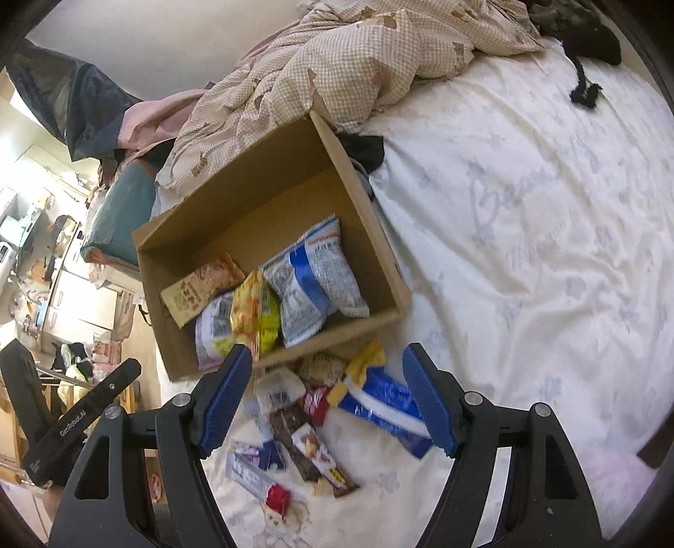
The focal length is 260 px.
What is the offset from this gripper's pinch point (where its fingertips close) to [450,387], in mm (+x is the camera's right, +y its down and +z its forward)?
(42, 0, -52)

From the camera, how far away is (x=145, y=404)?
1.261 m

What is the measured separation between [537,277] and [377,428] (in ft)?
0.666

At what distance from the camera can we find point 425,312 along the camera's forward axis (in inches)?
9.19

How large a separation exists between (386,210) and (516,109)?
0.816ft

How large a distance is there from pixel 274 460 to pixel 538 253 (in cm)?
34.8

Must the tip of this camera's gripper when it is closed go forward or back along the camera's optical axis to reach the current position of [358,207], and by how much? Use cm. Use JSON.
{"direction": "forward", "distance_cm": 4.6}

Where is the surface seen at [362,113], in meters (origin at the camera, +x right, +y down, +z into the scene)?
(0.059, -0.273, 0.359)

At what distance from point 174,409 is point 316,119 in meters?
0.217

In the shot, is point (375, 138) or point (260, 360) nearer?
point (260, 360)

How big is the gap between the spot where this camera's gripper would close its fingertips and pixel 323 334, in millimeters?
111

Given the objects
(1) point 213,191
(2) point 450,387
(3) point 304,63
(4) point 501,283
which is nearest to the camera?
(2) point 450,387

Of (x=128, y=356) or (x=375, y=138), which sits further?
(x=128, y=356)

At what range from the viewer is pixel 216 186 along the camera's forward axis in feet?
0.792

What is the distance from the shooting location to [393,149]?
31.6 cm

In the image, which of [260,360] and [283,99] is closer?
[260,360]

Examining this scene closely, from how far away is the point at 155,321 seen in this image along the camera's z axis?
27.3 cm

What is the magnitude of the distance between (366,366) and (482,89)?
43.0 cm

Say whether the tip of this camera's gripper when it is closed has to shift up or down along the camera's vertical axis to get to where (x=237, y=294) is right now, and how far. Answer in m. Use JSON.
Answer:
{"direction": "up", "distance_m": 0.023}

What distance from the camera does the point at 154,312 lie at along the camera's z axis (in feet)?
0.906

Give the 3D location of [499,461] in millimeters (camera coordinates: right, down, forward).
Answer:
(146, 152, 141)

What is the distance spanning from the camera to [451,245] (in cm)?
23.7

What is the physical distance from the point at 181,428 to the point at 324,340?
0.139 m

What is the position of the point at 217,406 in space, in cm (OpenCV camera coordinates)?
(-3.7, 4.3, 7.5)

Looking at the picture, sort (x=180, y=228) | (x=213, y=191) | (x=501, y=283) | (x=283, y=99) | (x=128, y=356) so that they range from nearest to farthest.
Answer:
1. (x=501, y=283)
2. (x=213, y=191)
3. (x=180, y=228)
4. (x=283, y=99)
5. (x=128, y=356)

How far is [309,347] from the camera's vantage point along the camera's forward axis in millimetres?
196

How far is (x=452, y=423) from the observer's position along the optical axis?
0.062m
